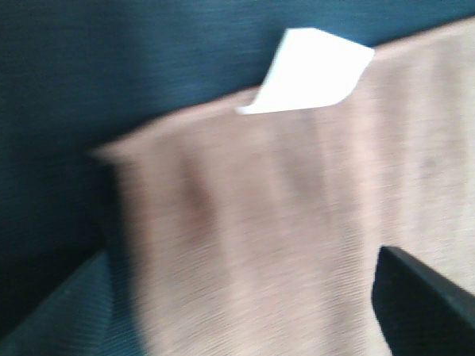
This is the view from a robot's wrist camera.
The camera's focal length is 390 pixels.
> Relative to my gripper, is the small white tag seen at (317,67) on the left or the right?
right
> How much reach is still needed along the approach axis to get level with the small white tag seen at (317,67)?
around 1.8 inches
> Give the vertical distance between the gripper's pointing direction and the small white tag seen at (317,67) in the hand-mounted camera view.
2.3 inches up
